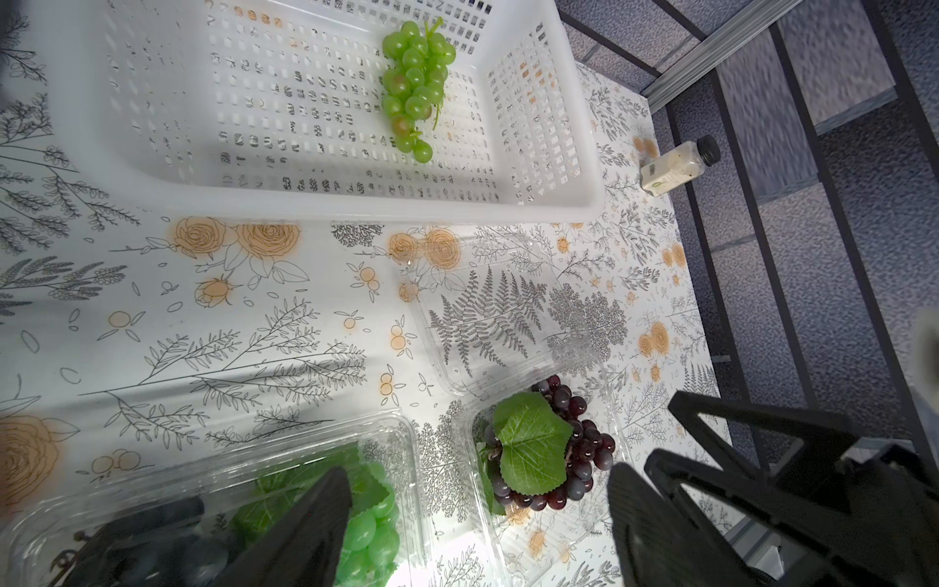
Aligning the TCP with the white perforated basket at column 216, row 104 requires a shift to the left.
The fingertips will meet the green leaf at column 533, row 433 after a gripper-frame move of 0.05 m to the right, 0.13 m down and 0.13 m forward.
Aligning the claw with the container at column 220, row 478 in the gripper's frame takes 0.16 m to the left and 0.10 m down.
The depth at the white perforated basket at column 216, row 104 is 0.25 m.
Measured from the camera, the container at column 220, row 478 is 0.21 m away.
